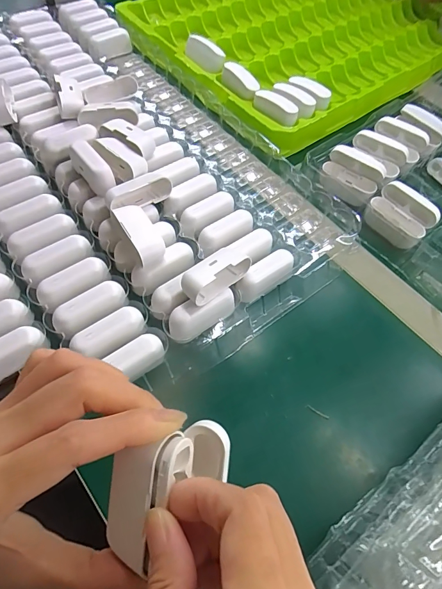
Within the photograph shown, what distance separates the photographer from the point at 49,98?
434mm

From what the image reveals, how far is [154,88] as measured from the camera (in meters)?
0.51

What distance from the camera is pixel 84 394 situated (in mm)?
160

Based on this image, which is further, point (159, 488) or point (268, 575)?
point (159, 488)

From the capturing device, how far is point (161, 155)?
0.40 m

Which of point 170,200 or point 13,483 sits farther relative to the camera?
point 170,200

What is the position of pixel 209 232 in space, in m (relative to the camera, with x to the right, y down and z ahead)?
(-0.011, -0.060, 0.353)

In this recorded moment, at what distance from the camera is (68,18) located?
53.4 centimetres

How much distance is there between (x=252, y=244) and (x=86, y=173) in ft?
0.59

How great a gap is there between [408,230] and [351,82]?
289 millimetres

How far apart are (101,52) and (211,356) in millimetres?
472

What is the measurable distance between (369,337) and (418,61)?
437mm

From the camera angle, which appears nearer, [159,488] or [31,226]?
[159,488]

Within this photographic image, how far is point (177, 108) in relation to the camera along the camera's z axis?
48.3 centimetres

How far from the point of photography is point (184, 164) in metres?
0.40

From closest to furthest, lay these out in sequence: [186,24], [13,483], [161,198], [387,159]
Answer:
[13,483]
[161,198]
[387,159]
[186,24]

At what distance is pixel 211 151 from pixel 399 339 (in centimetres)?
30.4

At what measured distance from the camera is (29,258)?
1.053ft

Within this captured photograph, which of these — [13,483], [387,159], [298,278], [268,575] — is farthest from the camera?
[387,159]

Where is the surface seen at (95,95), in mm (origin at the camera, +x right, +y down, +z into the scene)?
(-142, -225, 414)

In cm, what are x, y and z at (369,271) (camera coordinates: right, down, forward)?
(15.4, -2.4, 37.8)

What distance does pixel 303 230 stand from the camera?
1.289 ft

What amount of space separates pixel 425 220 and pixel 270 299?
189 mm
